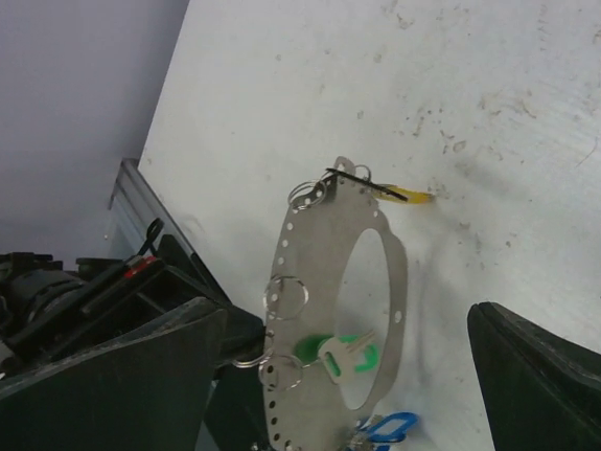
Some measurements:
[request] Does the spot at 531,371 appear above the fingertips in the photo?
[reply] No.
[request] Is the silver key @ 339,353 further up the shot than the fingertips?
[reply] No.
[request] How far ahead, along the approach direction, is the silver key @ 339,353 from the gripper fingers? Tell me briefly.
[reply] Looking down the gripper's axis, the fingertips are behind the silver key @ 339,353 by 0.039 m.
